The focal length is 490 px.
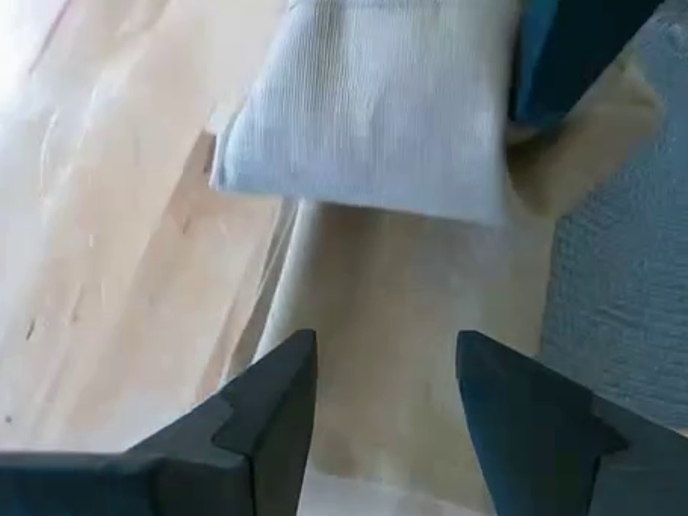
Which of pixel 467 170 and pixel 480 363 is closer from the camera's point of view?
pixel 480 363

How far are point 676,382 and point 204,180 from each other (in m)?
0.216

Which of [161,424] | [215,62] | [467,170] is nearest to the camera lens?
[467,170]

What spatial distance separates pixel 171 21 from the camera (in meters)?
0.243

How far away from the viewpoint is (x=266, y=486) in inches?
2.49

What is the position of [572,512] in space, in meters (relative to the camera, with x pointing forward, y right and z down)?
(0.062, 0.029, 0.033)

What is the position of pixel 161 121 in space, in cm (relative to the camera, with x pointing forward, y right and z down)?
(22.7, -8.5, -6.3)

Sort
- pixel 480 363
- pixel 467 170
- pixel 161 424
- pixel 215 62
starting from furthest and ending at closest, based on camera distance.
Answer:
1. pixel 215 62
2. pixel 161 424
3. pixel 467 170
4. pixel 480 363

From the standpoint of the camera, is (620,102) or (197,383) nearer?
(620,102)

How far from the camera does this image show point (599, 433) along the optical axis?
0.203 feet

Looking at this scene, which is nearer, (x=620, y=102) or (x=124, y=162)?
(x=620, y=102)

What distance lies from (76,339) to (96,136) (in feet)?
0.305

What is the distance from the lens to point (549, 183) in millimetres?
124

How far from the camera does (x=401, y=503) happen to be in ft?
0.598

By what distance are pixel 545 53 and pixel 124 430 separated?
19.1 centimetres

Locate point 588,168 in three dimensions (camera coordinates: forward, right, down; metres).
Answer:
(0.125, 0.062, -0.023)

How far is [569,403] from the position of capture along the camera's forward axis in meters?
0.070

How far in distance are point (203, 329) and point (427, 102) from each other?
5.39 inches

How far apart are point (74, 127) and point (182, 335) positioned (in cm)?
11.1

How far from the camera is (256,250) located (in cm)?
21.1

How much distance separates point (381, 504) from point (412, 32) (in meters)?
0.161

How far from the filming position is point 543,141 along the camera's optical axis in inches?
4.76

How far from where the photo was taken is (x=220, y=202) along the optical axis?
0.712ft
